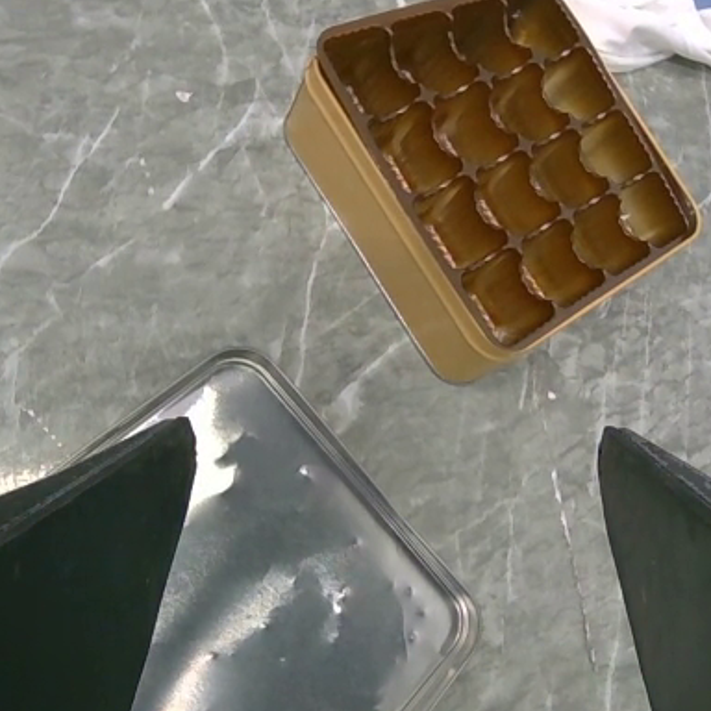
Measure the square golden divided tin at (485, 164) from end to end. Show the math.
Actual span ≈ 17.9 cm
Edge pixels: (389, 13), (581, 314)
Span in pixels = √((581 - 389)² + (314 - 13)²) = 357 px
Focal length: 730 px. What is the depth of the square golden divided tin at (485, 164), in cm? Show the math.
Distance from the camera = focal length × actual span / span in pixels = 730 × 17.9 / 357 = 36.6 cm
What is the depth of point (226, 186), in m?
0.372
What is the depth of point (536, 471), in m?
0.397
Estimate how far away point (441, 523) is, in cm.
36.6
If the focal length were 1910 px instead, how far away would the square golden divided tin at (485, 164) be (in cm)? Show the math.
Distance from the camera = focal length × actual span / span in pixels = 1910 × 17.9 / 357 = 95.8 cm
